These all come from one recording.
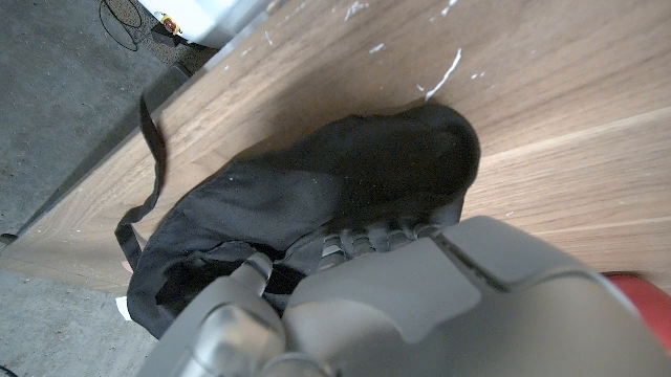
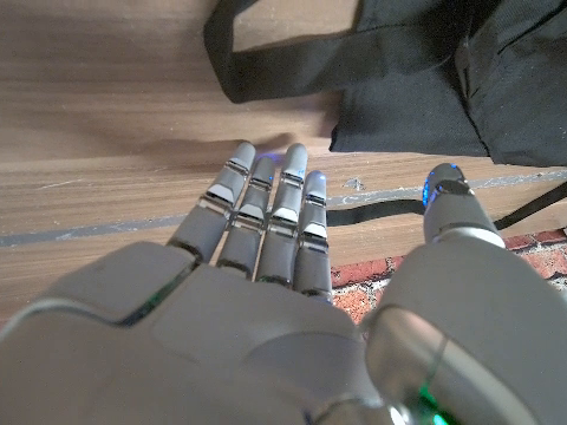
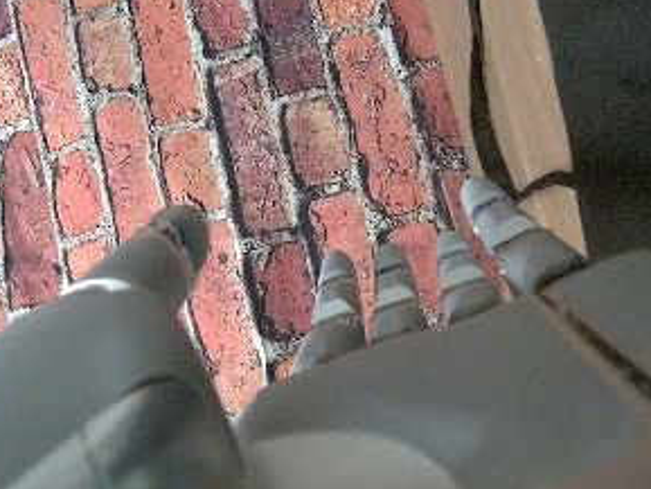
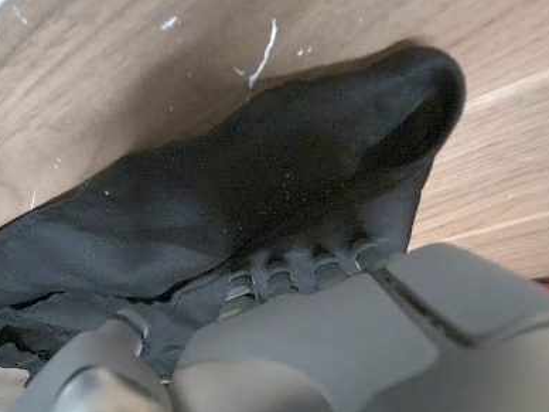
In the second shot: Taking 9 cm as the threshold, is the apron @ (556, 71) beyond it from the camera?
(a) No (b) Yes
(b) Yes
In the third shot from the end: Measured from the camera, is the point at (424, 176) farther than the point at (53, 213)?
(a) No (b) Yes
(b) Yes
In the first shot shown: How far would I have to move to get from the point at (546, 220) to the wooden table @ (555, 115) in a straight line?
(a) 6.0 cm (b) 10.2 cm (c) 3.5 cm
(b) 10.2 cm
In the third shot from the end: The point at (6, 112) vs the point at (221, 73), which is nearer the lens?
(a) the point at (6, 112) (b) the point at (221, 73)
(b) the point at (221, 73)
